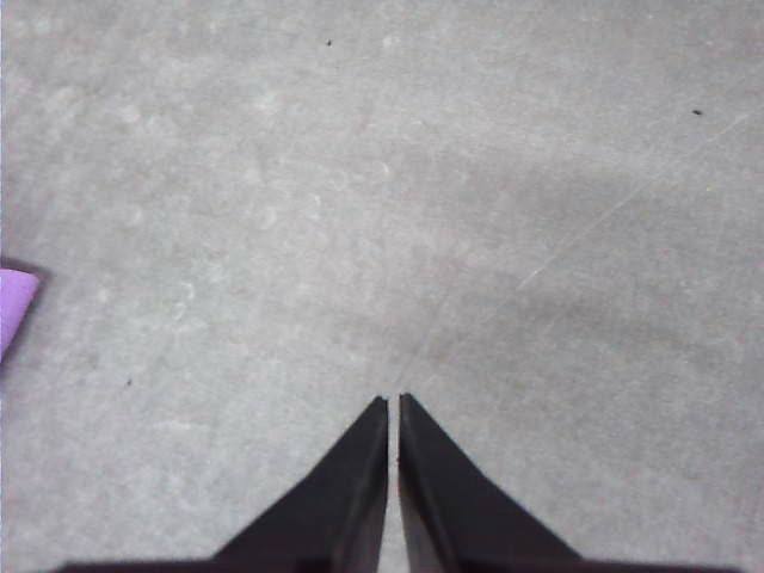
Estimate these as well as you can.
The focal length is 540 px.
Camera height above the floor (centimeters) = 27.9
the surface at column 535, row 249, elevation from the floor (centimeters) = 0.0
